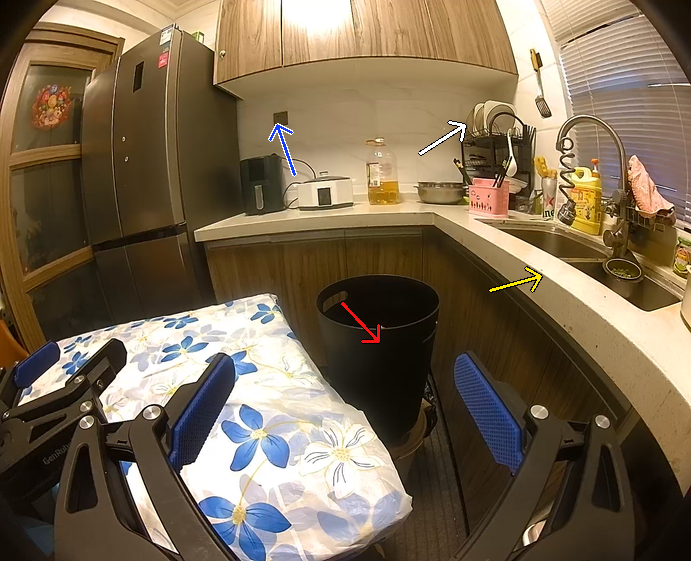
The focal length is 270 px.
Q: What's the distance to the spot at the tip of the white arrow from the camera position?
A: 1246 millimetres
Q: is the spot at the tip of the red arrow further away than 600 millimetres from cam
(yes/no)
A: No
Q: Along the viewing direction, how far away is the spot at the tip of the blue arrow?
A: 1320 millimetres
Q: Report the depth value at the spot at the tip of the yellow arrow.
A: 302 millimetres
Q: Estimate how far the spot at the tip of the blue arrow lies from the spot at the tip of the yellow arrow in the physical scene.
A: 1517 millimetres
